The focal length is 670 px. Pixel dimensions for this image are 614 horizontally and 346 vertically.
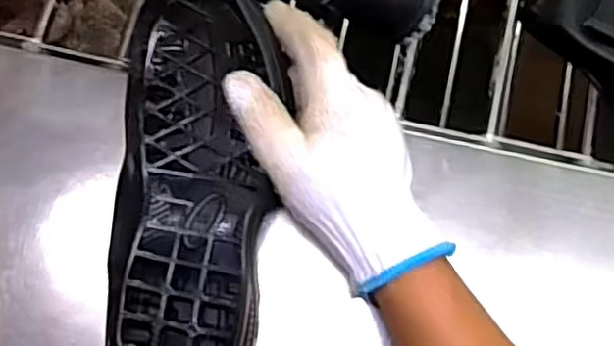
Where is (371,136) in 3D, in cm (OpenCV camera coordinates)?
(3.8, -2.2, 39.9)

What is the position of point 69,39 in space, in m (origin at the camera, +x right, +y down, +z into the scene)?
(-0.271, -0.152, 0.754)

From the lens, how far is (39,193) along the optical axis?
46.9cm

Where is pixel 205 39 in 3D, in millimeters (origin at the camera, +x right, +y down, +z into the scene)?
(-68, -89, 443)

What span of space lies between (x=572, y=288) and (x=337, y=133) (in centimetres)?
19.0

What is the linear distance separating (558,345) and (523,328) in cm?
2.3

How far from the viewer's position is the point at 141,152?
43.1 centimetres

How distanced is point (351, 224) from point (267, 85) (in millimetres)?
97

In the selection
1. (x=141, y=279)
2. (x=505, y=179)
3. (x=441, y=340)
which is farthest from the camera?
(x=505, y=179)

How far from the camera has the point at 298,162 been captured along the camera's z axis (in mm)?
378

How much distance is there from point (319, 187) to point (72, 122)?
0.668 feet

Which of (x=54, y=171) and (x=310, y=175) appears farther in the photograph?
(x=54, y=171)

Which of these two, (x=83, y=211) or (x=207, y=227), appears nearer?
(x=207, y=227)

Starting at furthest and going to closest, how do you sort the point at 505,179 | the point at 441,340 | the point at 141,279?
the point at 505,179 → the point at 141,279 → the point at 441,340

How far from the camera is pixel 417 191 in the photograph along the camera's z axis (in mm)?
458

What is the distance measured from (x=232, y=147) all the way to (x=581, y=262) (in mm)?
238

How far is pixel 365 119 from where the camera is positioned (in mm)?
396

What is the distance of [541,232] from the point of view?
0.451 m

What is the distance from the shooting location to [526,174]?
0.458 m

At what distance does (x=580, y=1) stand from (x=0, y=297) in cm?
45.1

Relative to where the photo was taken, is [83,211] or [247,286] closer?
[247,286]

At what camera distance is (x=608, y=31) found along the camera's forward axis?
465 mm

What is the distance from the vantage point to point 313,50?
1.308 ft
